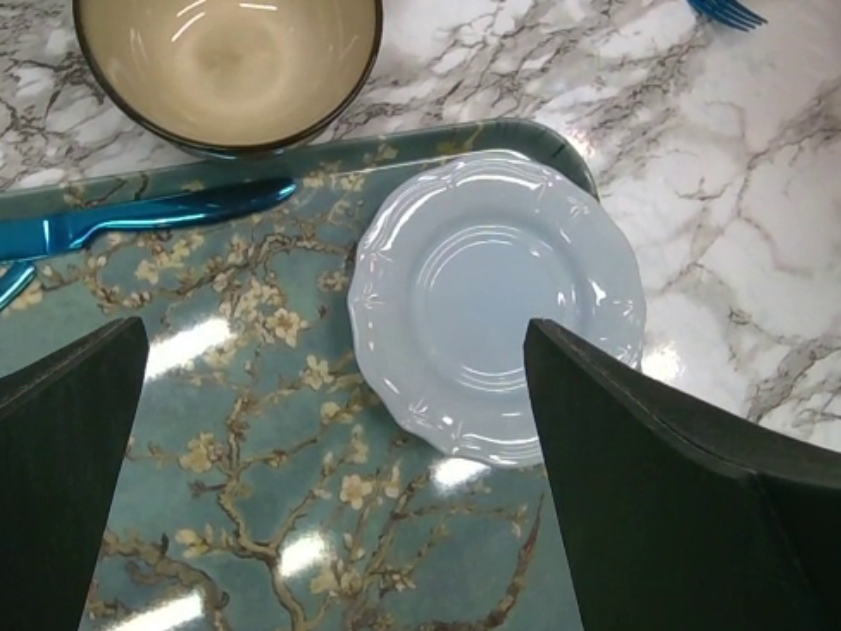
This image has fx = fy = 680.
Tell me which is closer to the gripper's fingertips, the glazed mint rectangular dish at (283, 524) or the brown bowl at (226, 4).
glazed mint rectangular dish
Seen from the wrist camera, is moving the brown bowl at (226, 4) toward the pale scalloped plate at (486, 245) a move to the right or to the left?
right
